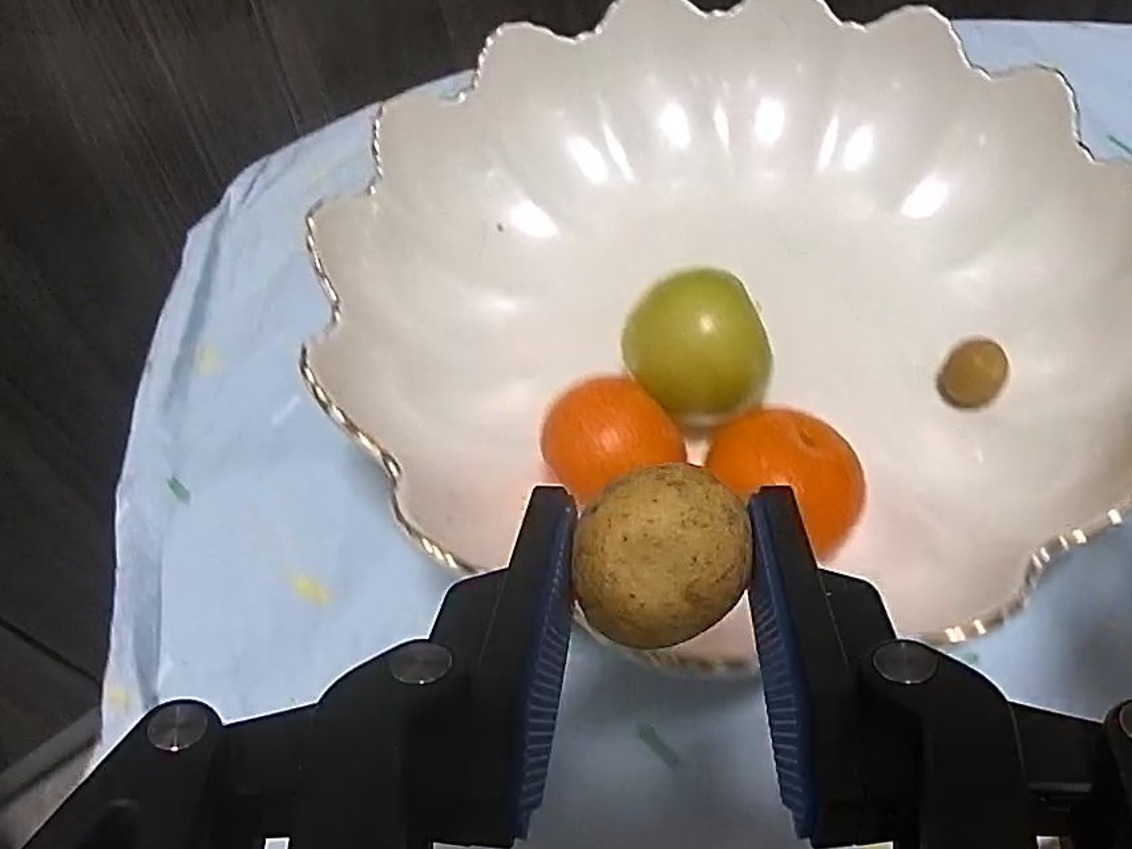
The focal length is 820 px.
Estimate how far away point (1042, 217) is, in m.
0.284
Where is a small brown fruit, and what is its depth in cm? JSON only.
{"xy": [973, 374], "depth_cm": 25.3}
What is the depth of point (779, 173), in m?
0.339
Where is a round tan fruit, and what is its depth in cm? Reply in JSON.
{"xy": [660, 557], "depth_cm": 10.3}
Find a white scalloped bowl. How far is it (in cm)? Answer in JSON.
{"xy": [937, 145], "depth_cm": 31.9}
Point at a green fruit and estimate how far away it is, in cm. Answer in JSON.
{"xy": [698, 340], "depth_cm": 23.6}
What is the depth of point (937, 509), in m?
0.235
